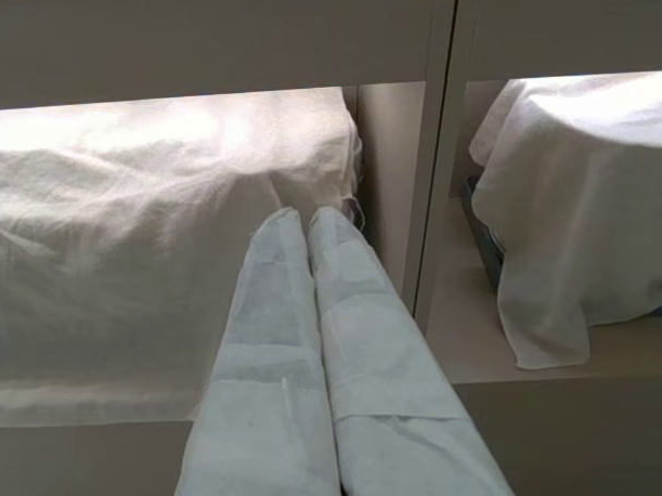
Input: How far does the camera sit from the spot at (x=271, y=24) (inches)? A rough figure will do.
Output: 20 in.
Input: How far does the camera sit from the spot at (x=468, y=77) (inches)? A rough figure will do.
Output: 22 in.
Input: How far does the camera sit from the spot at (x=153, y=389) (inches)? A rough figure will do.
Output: 31 in.
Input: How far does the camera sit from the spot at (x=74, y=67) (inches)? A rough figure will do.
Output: 20 in.
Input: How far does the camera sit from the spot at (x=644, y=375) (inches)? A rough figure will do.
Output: 34 in.
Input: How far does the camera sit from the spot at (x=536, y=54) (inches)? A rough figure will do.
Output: 22 in.
